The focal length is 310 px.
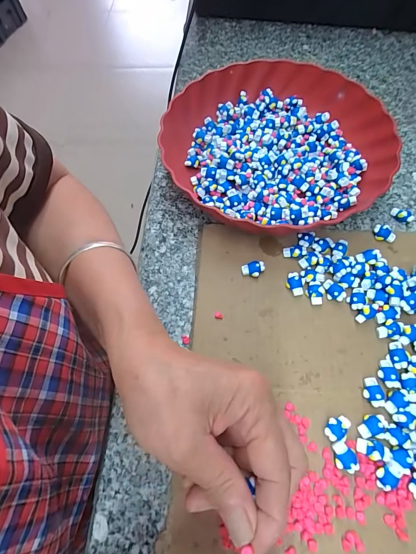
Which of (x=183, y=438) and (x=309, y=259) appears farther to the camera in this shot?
(x=309, y=259)

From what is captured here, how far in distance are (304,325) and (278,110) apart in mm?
278

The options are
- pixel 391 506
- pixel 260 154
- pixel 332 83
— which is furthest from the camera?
pixel 332 83

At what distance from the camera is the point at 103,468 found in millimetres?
240

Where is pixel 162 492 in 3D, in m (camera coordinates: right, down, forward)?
(-0.034, 0.163, 0.232)

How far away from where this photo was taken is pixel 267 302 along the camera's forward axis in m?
0.290

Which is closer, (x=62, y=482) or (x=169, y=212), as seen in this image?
(x=62, y=482)

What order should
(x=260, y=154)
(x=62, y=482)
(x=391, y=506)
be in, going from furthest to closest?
(x=260, y=154) > (x=391, y=506) > (x=62, y=482)

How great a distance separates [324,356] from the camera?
268 millimetres

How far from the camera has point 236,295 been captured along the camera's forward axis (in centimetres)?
29.5

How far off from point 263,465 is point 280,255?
0.202 metres

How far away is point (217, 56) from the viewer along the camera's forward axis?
50.7cm

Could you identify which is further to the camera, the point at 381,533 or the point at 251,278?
the point at 251,278

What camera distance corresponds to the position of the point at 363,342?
27.3 centimetres

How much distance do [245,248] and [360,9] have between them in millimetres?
594

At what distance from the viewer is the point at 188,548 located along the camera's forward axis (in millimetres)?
216

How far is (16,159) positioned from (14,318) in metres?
0.129

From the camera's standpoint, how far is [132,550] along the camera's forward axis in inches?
8.57

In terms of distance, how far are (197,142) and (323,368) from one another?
0.925 feet

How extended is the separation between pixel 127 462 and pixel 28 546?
0.102m

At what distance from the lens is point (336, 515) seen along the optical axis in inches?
8.58

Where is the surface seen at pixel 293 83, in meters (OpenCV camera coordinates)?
(0.108, -0.245, 0.388)

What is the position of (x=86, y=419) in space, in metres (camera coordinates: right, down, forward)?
(-0.082, 0.096, 0.207)
